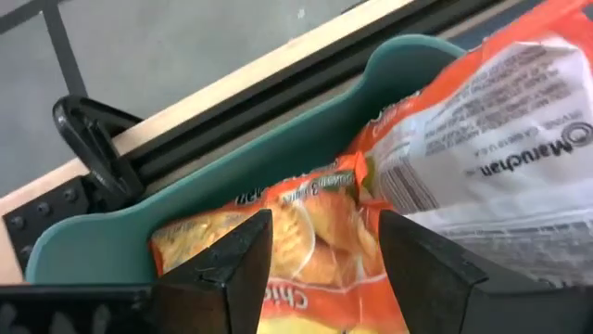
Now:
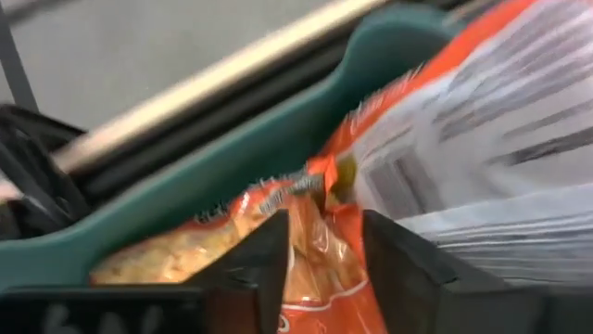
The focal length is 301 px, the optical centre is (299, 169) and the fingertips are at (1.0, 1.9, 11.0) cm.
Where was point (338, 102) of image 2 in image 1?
[363, 105]
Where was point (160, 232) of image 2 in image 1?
[207, 210]
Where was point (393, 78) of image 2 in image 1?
[407, 94]
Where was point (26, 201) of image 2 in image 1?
[94, 179]
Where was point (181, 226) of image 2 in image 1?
[224, 206]
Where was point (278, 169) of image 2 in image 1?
[308, 163]
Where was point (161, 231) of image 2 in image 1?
[205, 210]
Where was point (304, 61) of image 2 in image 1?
[335, 60]
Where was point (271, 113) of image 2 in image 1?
[299, 115]
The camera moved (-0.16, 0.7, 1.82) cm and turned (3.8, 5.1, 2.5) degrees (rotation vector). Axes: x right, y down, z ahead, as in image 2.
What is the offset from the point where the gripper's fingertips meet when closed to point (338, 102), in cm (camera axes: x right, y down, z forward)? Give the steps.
In image 1: (363, 105)
Lens distortion: small
Corrected for the turn = (363, 105) rotated by (-3.8, -5.1, -2.5) degrees = (333, 124)
Disparity in y = 124 - 102 = 22 px
Pixels from centre = 124 - 169 = -45 px
Depth = (focal length * move down - pixels from centre * move ahead) / disparity = (301 * 0.7 - (-45) * 1.82) / 22 = (210.7 - (-81.9)) / 22 = 292.6 / 22 = 13.3 cm
Right of the camera = (x - centre x) * depth / focal length = (338 - 299) * 13.3 / 301 = 1.7 cm
Down from the camera = (y - centre y) * depth / focal length = (102 - 169) * 13.3 / 301 = -3.0 cm
Offset = (right, down, depth) - fingertips = (1.7, -3.0, 13.3) - (1.0, 1.9, 11.0) = (0.7, -4.9, 2.3) cm
Between the fingers? no
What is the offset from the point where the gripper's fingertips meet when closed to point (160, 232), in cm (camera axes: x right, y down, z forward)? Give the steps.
In image 1: (207, 210)
Lens distortion: small, but the point shifts too little to triangulate reliably
Depth by eye ≈ 14.4 cm
Right of the camera = (x - centre x) * depth / focal length = (160 - 299) * 14.4 / 301 = -6.6 cm
Down from the camera = (y - centre y) * depth / focal length = (232 - 169) * 14.4 / 301 = 3.0 cm
Offset = (right, down, depth) - fingertips = (-6.6, 3.0, 14.4) - (1.0, 1.9, 11.0) = (-7.6, 1.1, 3.4) cm
Between the fingers? no
